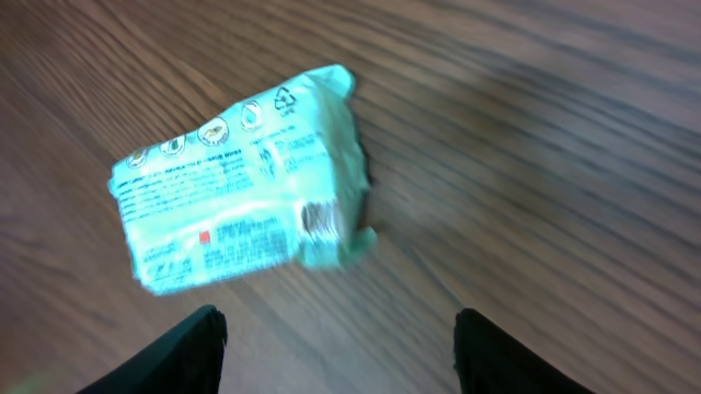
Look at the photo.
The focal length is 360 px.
What's the depth of the surface at (76, 234) in this frame?
Answer: Roughly 229 mm
Is the surface at (24, 372) further back in the scene than the surface at (590, 167)? Reply YES or NO.
Answer: YES
Along the viewing direction, how far away is the surface at (278, 244)?
Answer: Roughly 143 mm
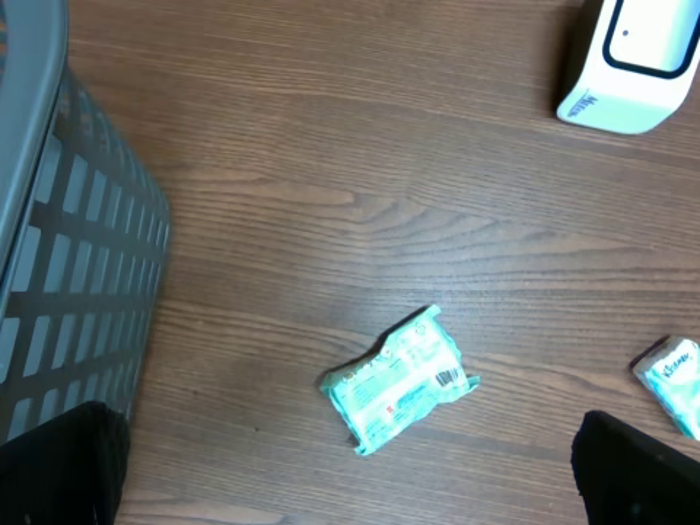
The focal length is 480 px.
What's the depth of the surface at (24, 460) in this frame?
Answer: Roughly 69 mm
Is the surface at (394, 495) further back in the scene than the surface at (624, 476)? Reply YES or NO.
Answer: YES
Along the viewing direction, how far away is the surface at (404, 470)?
Answer: Roughly 406 mm
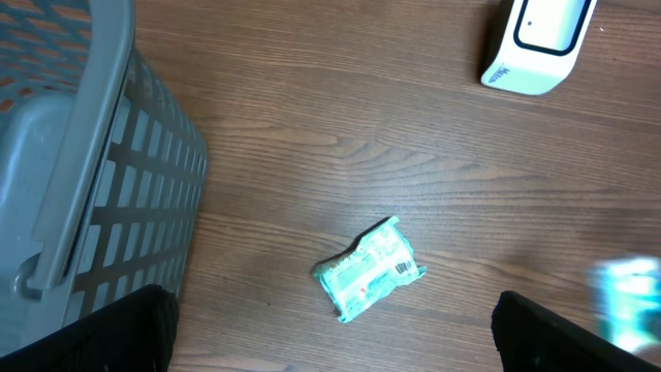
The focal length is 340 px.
What's the depth of the surface at (472, 114) in this frame?
Answer: Roughly 438 mm
Along the viewing direction, how far away is the surface at (534, 134)?
Answer: Roughly 438 mm
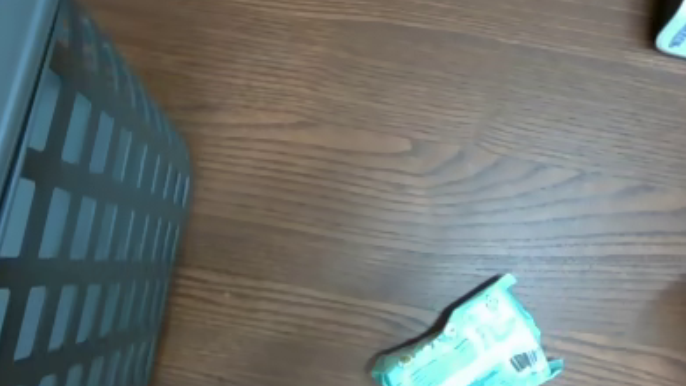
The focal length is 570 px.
What's the depth of the surface at (34, 290) in this frame?
Answer: Roughly 207 mm
Along the viewing direction, how far away is the surface at (204, 81)?
Answer: Roughly 445 mm
